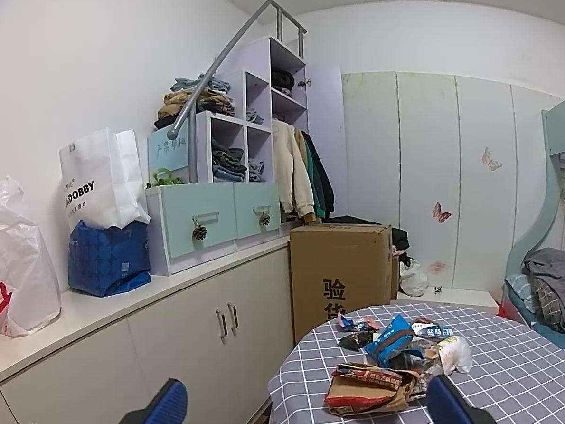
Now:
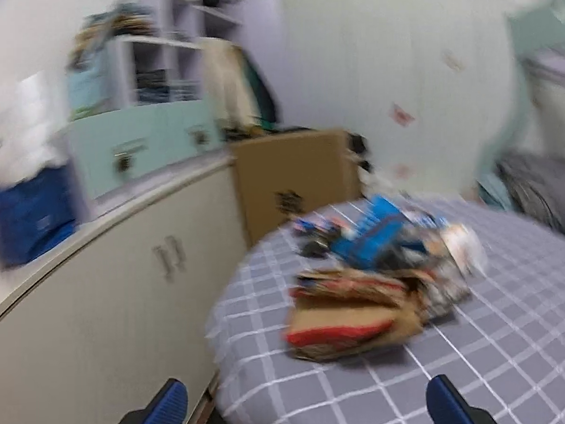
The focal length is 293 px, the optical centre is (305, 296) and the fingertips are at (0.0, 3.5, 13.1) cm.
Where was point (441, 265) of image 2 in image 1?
[430, 366]
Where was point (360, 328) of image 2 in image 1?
[371, 399]
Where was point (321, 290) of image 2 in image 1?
[351, 375]
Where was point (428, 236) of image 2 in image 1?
[428, 345]
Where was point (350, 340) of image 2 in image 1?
[364, 406]
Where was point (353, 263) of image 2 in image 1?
[374, 359]
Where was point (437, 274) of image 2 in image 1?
[426, 372]
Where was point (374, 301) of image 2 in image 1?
[382, 385]
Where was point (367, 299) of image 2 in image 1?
[378, 384]
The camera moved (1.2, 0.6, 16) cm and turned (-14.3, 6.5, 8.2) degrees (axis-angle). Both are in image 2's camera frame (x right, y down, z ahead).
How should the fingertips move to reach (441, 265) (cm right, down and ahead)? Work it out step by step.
Match in image 1: (430, 366)
Lens distortion: too large to triangulate
Estimated depth ≈ 26.1 cm
Right of the camera ≈ 13.2 cm
Down from the camera ≈ -3.0 cm
From the fingertips = (right, down, depth) - fingertips = (13.2, -3.0, 26.1) - (0.0, 3.5, 13.1) = (13.2, -6.5, 13.0) cm
If I closed now, would that point be between the fingertips? no
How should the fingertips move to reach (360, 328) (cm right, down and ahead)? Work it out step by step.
Match in image 1: (371, 399)
Lens distortion: too large to triangulate
Estimated depth ≈ 20.8 cm
Right of the camera = (x - centre x) · depth / focal length = (360 - 305) · 20.8 / 293 = 3.9 cm
Down from the camera = (y - centre y) · depth / focal length = (328 - 296) · 20.8 / 293 = 2.3 cm
From the fingertips = (right, down, depth) - fingertips = (3.9, 2.3, 20.8) - (0.0, 3.5, 13.1) = (3.9, -1.2, 7.7) cm
If I closed now, would that point be between the fingertips? no
